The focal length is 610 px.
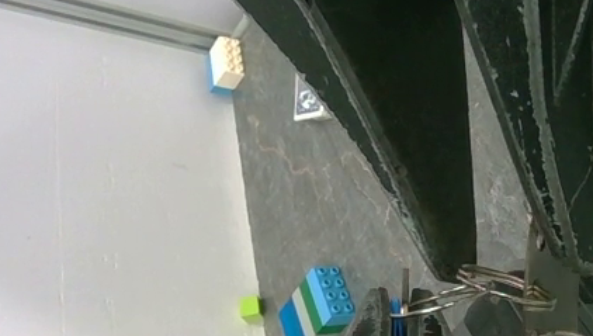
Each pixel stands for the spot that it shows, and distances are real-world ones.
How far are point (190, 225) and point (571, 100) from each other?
78.5cm

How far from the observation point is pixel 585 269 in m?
0.12

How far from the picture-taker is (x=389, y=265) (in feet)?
1.96

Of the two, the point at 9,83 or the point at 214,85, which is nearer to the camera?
the point at 9,83

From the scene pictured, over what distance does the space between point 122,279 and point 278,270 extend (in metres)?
0.19

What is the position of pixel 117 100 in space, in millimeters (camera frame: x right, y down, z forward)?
(-241, -90, 911)

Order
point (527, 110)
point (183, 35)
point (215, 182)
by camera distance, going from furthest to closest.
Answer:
point (183, 35) > point (215, 182) > point (527, 110)

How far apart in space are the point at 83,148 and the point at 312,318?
0.40 m

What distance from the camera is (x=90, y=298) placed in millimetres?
770

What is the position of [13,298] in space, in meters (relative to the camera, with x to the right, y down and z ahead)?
(-0.311, 0.149, 0.734)

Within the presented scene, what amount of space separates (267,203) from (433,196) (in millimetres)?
708

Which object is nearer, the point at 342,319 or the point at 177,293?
the point at 342,319

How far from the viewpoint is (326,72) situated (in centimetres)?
13.0

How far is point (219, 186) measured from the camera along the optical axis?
0.92 m

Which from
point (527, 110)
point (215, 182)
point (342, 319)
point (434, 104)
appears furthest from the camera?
point (215, 182)

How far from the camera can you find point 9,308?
0.73 meters

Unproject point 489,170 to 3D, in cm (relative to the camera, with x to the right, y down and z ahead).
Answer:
(16.1, 0.2, 49.2)

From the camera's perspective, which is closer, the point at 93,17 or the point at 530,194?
the point at 530,194

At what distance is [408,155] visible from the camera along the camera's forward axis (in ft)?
0.44

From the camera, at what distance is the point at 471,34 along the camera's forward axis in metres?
0.11

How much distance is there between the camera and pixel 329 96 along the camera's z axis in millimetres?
133

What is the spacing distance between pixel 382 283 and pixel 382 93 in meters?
0.50

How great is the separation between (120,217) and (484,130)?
0.52m
